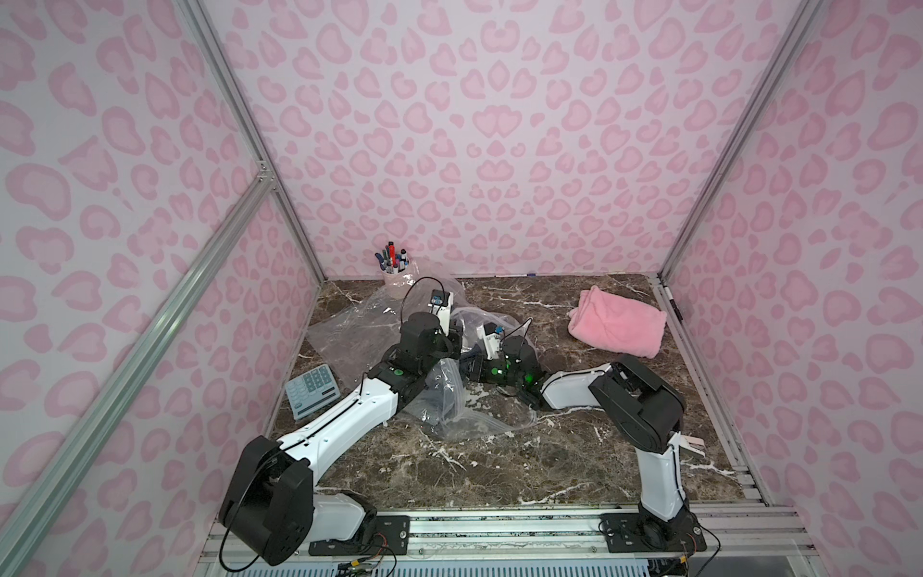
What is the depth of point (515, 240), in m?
1.167
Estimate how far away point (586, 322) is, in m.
1.044
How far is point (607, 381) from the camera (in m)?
0.556
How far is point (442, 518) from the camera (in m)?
0.783
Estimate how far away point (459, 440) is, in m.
0.881
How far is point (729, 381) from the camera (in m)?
0.975
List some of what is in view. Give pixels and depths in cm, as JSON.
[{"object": "pink fluffy blanket", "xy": [608, 321], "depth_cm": 106.2}, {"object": "pink pen cup", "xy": [398, 284], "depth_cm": 109.3}]
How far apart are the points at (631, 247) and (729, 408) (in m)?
0.546
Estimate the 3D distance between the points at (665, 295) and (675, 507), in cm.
76.3
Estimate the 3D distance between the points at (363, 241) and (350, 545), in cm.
83.6
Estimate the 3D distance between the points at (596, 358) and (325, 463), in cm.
78.5
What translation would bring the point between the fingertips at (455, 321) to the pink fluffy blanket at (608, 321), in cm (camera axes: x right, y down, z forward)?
44.0, 1.0, 22.1
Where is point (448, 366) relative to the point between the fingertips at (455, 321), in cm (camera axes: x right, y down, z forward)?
-1.4, 9.8, -3.8
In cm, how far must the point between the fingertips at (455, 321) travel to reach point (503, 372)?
16.0
